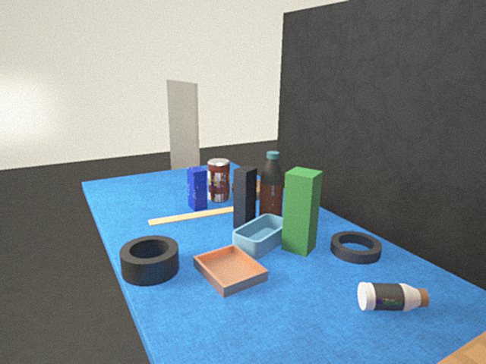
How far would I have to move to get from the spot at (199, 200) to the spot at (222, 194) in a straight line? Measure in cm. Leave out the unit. 8.4
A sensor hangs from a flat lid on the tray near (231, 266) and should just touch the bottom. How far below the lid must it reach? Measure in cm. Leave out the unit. 1.6
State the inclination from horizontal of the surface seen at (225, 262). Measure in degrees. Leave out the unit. 0
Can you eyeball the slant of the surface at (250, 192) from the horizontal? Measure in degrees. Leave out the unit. 90
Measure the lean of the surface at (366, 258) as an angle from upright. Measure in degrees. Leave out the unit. 1
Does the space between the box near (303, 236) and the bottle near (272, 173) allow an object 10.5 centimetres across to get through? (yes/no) No.
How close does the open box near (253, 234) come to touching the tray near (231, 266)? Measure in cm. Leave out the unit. 0.5
